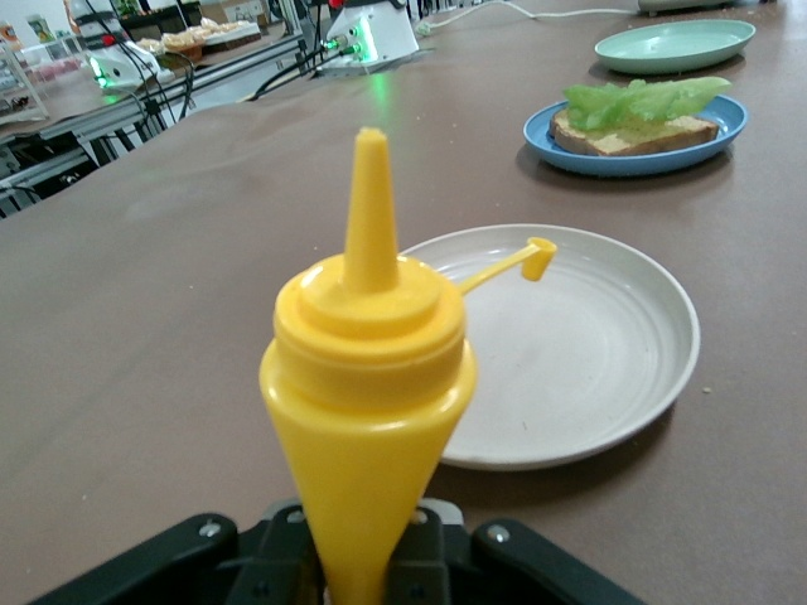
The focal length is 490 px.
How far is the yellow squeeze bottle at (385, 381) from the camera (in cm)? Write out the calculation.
Real size ≈ 4.1 cm
Endpoints: (273, 327), (460, 418)
Apparent size = √((460 − 273)² + (418 − 327)²) = 208 px
Depth = focal length × real size / apparent size = 490 × 4.1 / 208 = 9.7 cm
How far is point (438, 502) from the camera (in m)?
0.14
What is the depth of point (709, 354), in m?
0.26
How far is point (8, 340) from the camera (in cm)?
39.8
